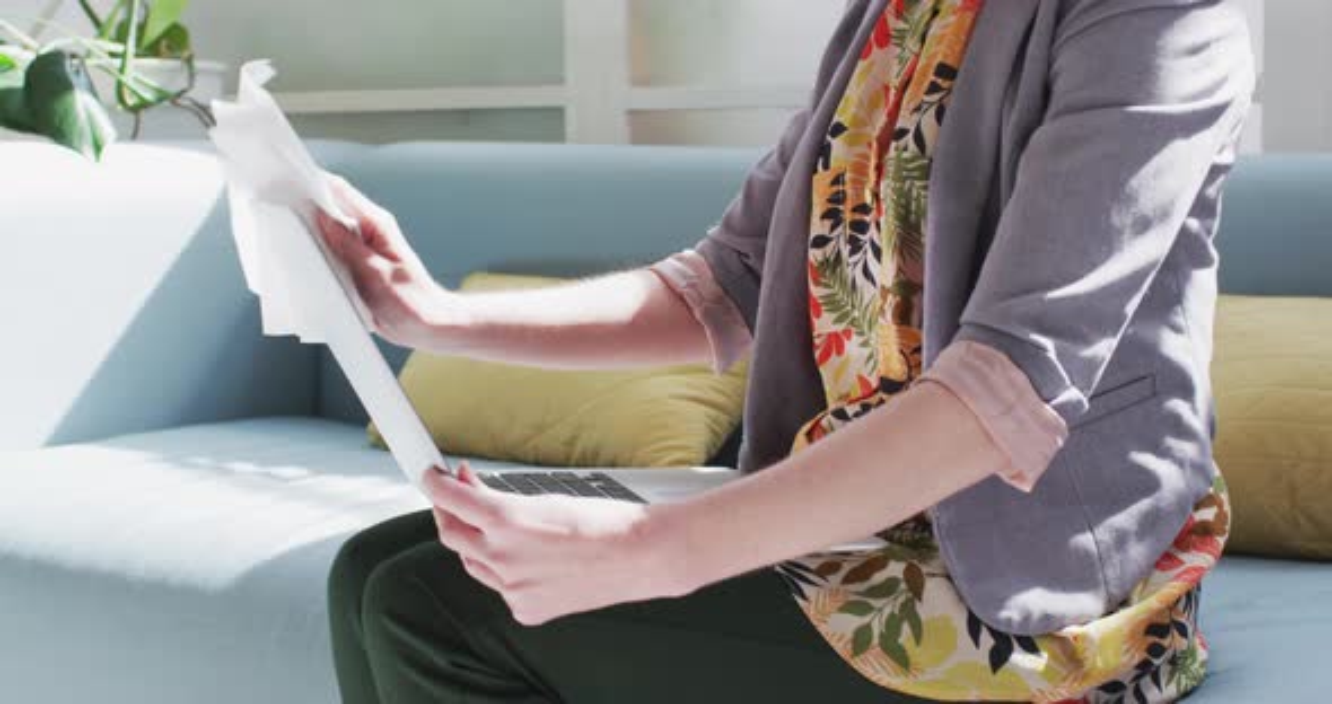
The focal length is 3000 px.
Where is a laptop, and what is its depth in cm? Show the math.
Position in the image: (344, 314)
Opposite edges: (213, 138), (854, 549)
Apparent size = √((854 - 213)² + (549 - 138)²) = 761 px
Real size ≈ 41.8 cm
Depth = focal length · real size / apparent size = 3000 · 41.8 / 761 = 164.8 cm
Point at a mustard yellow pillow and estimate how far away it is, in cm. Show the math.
Position in the image: (572, 409)
Opposite edges: (405, 386), (739, 423)
Apparent size = √((739 - 405)² + (423 - 386)²) = 336 px
Real size ≈ 29.8 cm
Depth = focal length · real size / apparent size = 3000 · 29.8 / 336 = 266.1 cm
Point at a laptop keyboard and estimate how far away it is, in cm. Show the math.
Position in the image: (561, 484)
Opposite edges: (482, 477), (646, 502)
Apparent size = √((646 - 482)² + (502 - 477)²) = 166 px
Real size ≈ 10.2 cm
Depth = focal length · real size / apparent size = 3000 · 10.2 / 166 = 184.3 cm
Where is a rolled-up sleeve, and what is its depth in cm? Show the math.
Position in the image: (1003, 409)
Opposite edges: (951, 346), (1048, 465)
Apparent size = √((1048 - 951)² + (465 - 346)²) = 154 px
Real size ≈ 8.0 cm
Depth = focal length · real size / apparent size = 3000 · 8.0 / 154 = 155.8 cm
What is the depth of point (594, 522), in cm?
156.0
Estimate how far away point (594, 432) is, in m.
2.637
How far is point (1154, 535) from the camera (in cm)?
166.1
